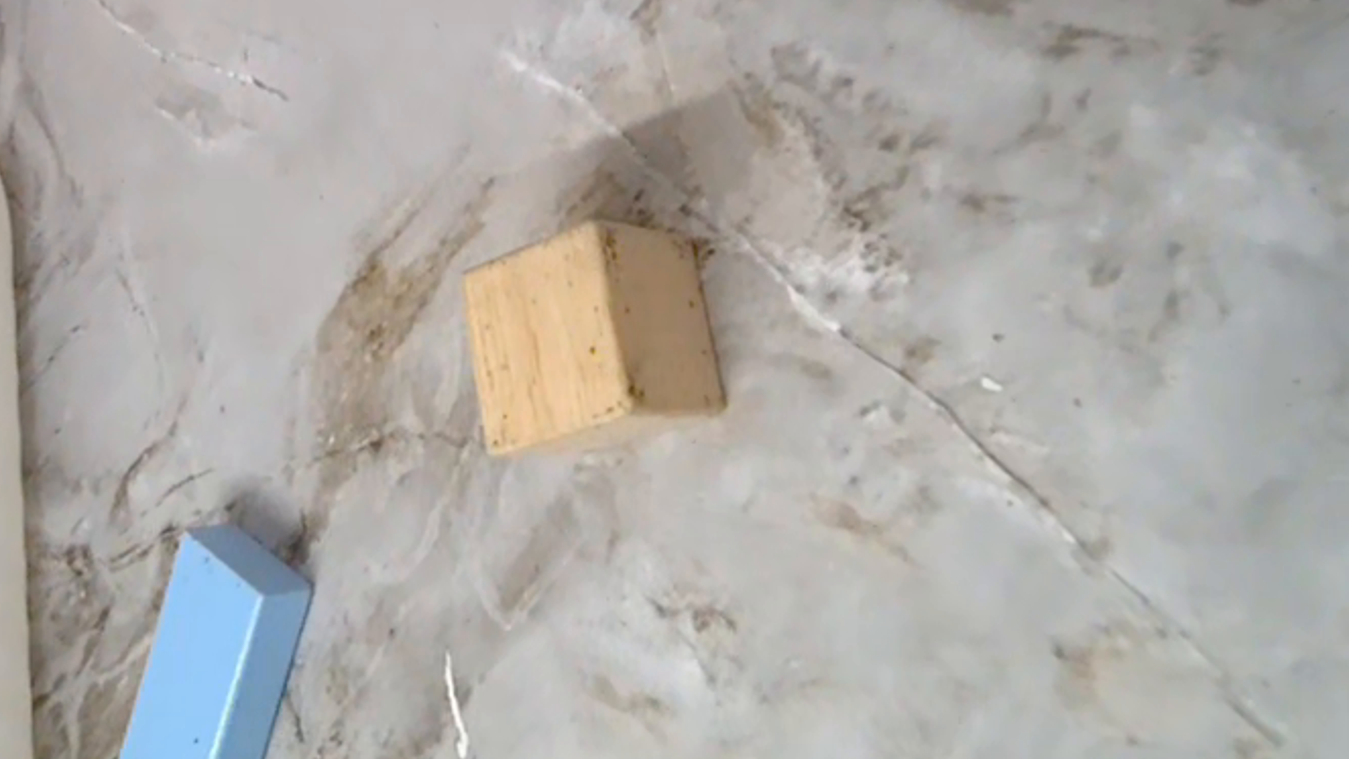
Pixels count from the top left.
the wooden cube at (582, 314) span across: 0.039 m
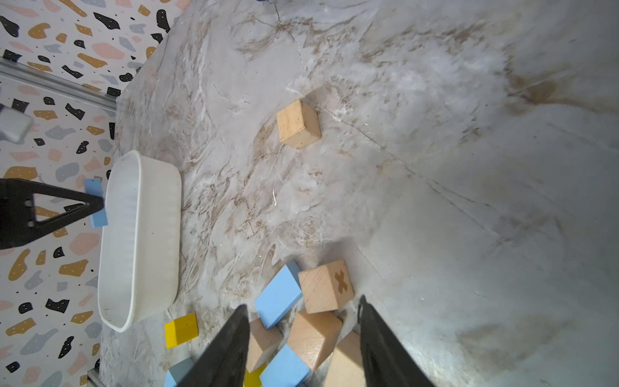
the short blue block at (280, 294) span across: 0.031 m
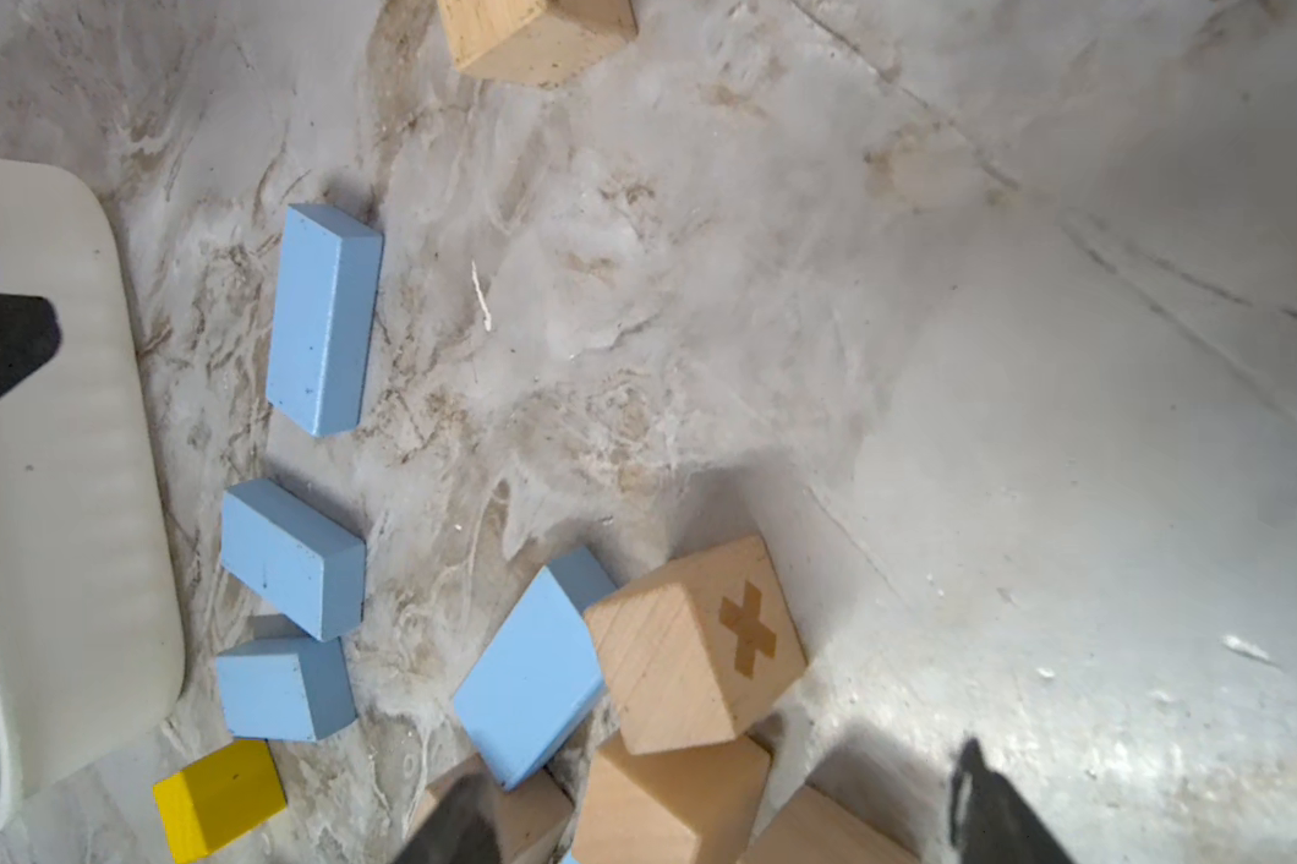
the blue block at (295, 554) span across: 0.034 m
